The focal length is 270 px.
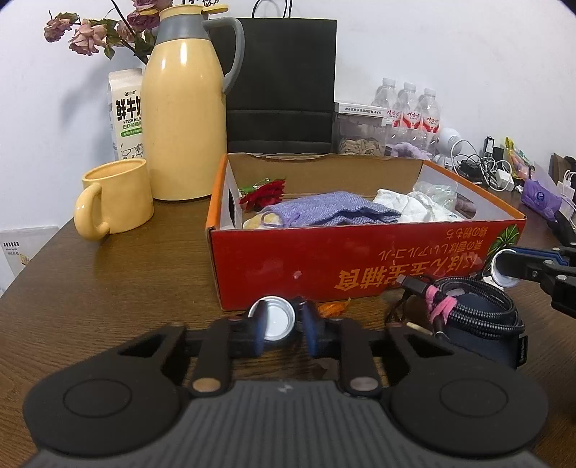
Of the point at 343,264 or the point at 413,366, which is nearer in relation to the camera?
the point at 413,366

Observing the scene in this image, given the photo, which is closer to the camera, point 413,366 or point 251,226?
point 413,366

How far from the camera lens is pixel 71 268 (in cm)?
23.2

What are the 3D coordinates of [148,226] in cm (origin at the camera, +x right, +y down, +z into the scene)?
(-18.1, -1.8, 31.9)

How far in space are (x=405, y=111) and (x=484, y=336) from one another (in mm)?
600

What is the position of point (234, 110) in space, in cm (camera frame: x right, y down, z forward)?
(-10.3, -25.5, 47.8)

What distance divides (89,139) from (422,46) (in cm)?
92.6

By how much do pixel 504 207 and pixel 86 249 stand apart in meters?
0.519

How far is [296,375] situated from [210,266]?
14.0 cm

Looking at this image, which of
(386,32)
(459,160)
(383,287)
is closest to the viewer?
(383,287)

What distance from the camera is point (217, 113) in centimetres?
36.4

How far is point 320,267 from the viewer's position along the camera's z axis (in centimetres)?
18.7

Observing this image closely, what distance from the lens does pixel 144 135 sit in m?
0.348

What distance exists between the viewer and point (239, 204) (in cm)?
34.8

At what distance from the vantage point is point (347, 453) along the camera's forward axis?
1.48 inches

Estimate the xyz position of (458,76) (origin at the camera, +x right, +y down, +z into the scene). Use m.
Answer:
(0.495, -0.472, 0.549)

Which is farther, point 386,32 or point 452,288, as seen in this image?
point 386,32

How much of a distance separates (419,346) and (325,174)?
0.341 metres

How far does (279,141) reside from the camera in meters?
0.513

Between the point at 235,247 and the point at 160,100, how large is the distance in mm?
289

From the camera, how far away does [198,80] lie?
0.317 m

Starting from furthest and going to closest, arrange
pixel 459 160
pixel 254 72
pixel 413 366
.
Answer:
pixel 459 160 → pixel 254 72 → pixel 413 366

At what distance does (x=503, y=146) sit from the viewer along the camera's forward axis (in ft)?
2.150
